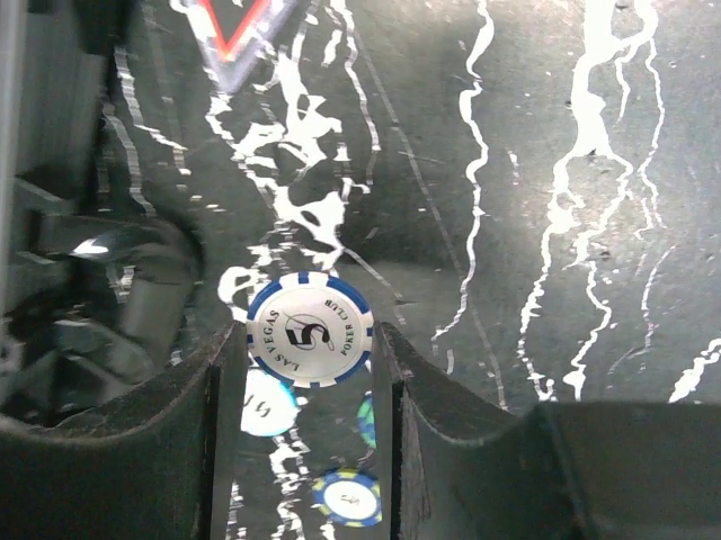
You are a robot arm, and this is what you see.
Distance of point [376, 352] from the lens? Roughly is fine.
13 cm.
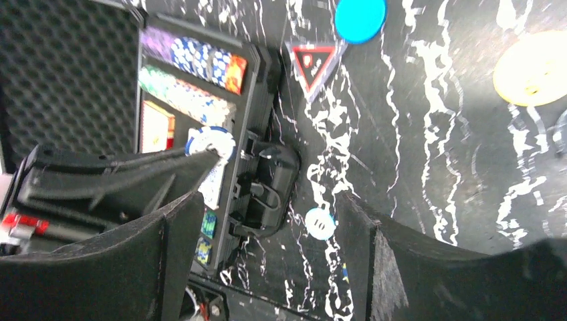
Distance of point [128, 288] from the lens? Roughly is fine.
8 cm.
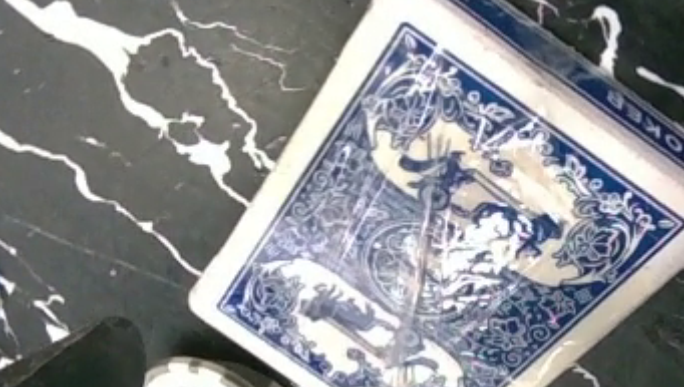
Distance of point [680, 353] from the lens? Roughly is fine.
12 cm.
